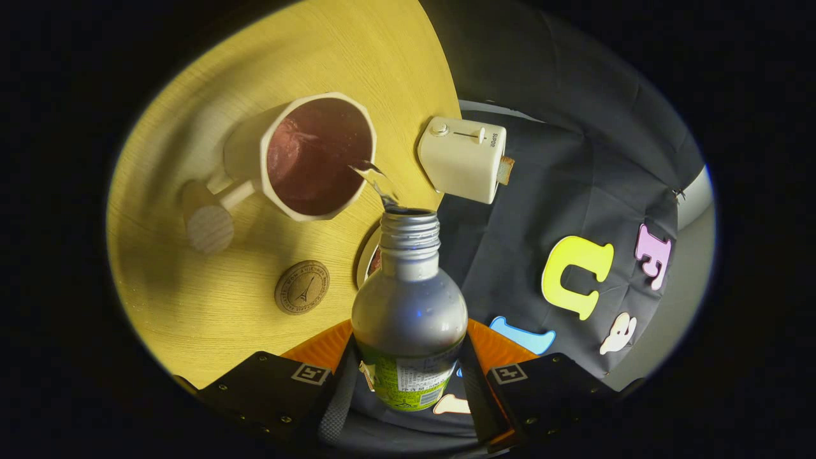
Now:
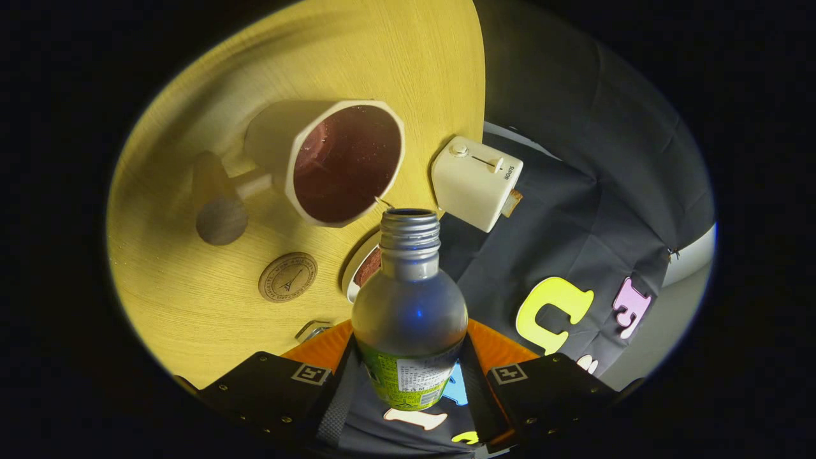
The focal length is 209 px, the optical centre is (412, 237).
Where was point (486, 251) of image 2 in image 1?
[494, 223]
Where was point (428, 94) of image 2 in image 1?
[390, 81]
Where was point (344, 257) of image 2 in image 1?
[353, 257]
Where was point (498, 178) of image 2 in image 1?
[485, 148]
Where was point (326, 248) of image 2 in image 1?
[332, 251]
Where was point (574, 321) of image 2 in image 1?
[600, 279]
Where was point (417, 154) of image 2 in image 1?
[399, 142]
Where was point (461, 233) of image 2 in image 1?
[465, 211]
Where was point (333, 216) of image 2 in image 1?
[320, 209]
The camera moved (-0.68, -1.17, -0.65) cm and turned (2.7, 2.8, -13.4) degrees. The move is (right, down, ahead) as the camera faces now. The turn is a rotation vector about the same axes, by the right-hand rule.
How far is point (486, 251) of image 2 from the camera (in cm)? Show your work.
Match in image 1: (494, 223)
Lens distortion: small
With the camera's turn undone = (494, 223) rotated by (-2.7, -2.8, 13.4) degrees = (482, 251)
Parallax in x = 482 - 486 = -4 px, too small to triangulate
Depth: about 70.0 cm
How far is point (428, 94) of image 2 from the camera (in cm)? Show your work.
Match in image 1: (390, 81)
Lens distortion: too large to triangulate
Depth: about 26.0 cm
